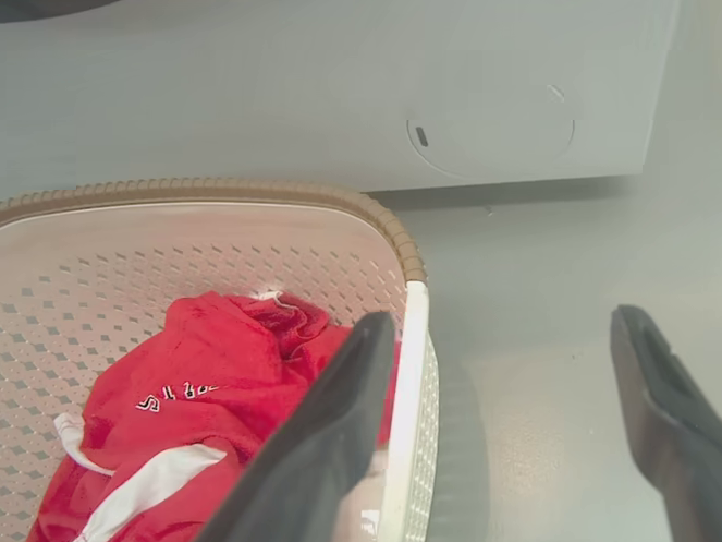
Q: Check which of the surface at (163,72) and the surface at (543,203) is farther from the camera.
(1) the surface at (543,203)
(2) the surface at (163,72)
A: (1) the surface at (543,203)
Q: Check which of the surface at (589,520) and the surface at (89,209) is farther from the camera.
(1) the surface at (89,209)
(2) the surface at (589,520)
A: (1) the surface at (89,209)
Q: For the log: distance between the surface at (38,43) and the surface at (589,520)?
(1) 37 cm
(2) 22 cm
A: (1) 37 cm
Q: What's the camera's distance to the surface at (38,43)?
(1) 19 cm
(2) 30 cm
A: (2) 30 cm
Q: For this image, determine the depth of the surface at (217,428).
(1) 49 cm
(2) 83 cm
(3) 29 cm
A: (3) 29 cm
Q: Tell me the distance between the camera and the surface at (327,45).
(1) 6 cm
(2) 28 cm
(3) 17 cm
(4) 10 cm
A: (2) 28 cm
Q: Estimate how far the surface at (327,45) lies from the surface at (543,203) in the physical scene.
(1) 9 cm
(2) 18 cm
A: (2) 18 cm
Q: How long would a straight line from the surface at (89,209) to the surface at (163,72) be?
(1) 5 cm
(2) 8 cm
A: (2) 8 cm
